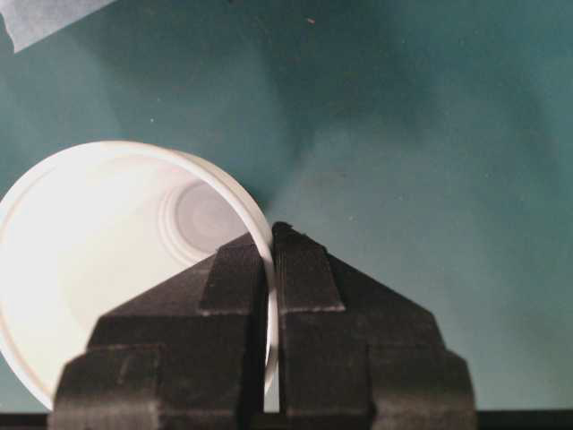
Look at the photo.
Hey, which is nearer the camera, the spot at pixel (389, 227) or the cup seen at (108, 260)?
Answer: cup seen at (108, 260)
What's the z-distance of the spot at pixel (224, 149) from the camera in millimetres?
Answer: 207
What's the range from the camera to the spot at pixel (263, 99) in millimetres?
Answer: 201
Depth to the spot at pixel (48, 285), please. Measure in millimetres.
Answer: 169
